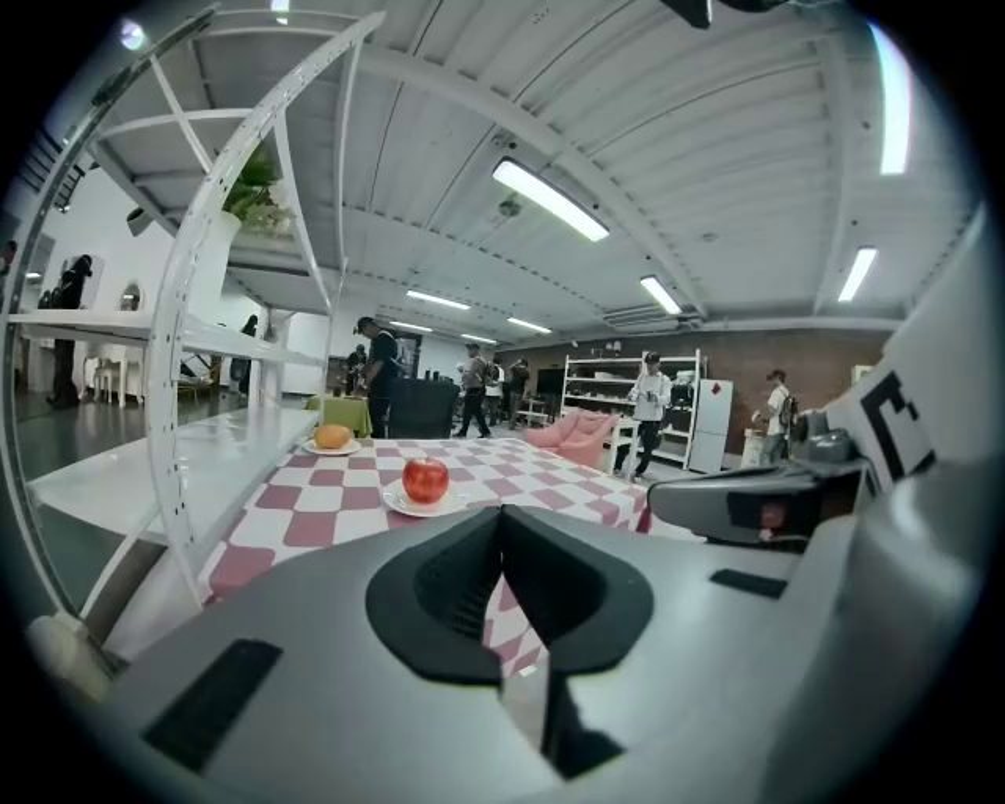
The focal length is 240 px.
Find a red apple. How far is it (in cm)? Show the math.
Position in the image: (424, 478)
Edge pixels: (402, 481), (448, 481)
Size in pixels = 448 - 402 = 46 px
Physical size: about 7.5 cm
Distance = focal length * physical size / size in pixels = 240 * 7.5 / 46 = 39.1 cm
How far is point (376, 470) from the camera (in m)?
0.477
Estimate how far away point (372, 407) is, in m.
2.428
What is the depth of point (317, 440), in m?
0.508
